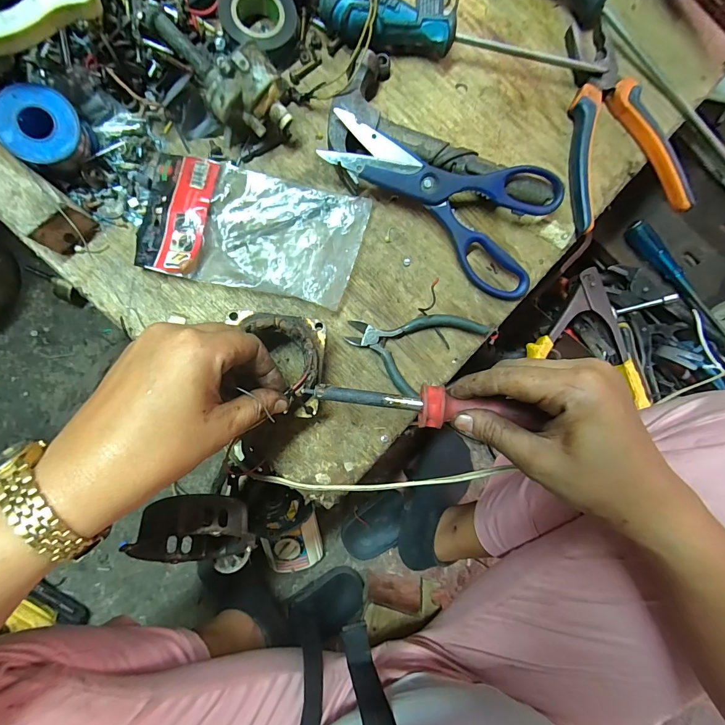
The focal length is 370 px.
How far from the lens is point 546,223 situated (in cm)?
33.3

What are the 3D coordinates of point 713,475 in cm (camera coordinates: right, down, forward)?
(22.9, 7.4, 24.4)

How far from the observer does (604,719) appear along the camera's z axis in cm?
29.9

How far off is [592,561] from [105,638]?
0.391m

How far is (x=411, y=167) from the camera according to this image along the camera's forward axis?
29.7 centimetres

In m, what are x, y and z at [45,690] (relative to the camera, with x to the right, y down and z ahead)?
(-0.189, 0.195, 0.213)

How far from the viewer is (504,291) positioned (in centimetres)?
32.6

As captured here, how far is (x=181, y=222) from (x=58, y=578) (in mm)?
628

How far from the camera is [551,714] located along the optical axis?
12.25 inches

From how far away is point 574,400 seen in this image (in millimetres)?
194

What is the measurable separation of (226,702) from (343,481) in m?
0.195

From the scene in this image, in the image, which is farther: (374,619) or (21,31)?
(374,619)

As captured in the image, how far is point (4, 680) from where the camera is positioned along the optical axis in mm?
206

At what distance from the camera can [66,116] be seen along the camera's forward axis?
263 mm

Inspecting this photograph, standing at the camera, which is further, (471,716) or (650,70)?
(650,70)

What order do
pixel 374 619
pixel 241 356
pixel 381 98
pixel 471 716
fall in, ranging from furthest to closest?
1. pixel 374 619
2. pixel 381 98
3. pixel 471 716
4. pixel 241 356

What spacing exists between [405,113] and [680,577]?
1.256 feet

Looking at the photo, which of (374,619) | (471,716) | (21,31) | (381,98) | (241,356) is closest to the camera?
(241,356)

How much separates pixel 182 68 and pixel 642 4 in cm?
42.2

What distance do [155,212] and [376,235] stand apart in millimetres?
181

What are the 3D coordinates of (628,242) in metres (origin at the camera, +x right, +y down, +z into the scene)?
(0.419, -0.189, 0.590)

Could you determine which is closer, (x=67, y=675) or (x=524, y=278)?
(x=67, y=675)

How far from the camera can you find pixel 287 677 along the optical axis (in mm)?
335
